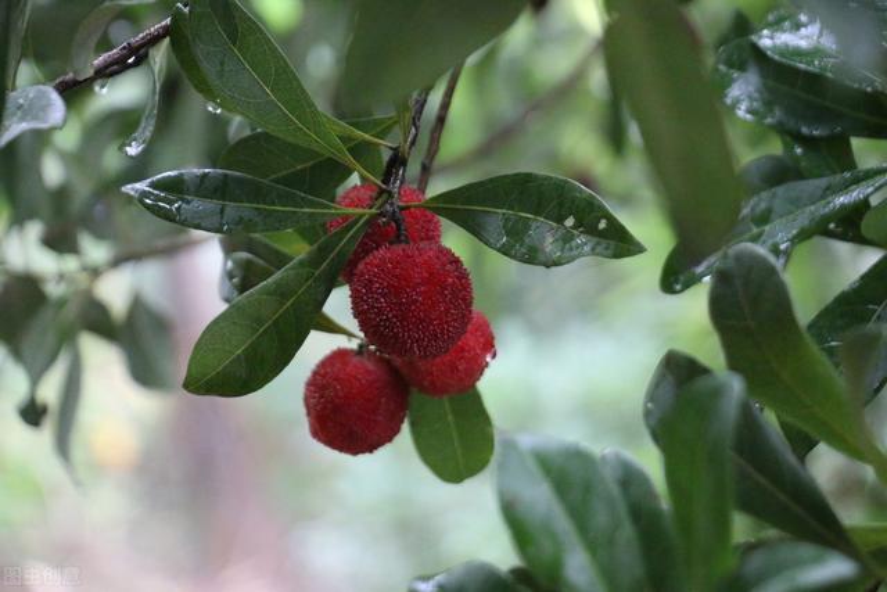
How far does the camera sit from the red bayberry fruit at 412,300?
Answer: About 0.302 meters.
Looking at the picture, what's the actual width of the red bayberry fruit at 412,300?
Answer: About 0.025 meters.
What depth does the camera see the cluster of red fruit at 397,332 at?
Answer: About 0.308 meters.
